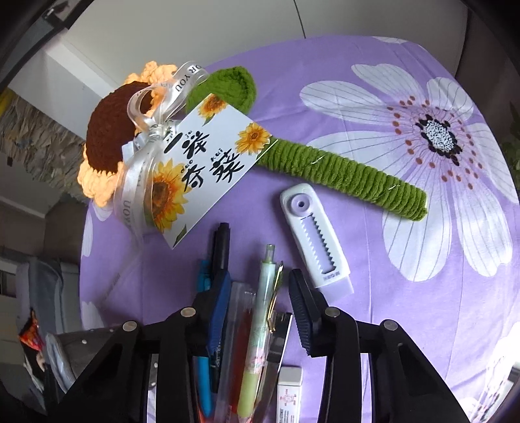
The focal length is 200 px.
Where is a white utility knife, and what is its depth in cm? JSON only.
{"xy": [315, 241], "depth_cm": 11.5}
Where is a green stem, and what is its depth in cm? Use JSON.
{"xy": [341, 172], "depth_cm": 11.2}
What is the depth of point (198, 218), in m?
0.133
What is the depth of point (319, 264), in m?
0.111
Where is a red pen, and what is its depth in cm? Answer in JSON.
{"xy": [242, 330], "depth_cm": 12.2}
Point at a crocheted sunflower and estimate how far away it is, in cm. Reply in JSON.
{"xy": [110, 143], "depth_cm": 16.3}
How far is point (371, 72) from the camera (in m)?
0.146
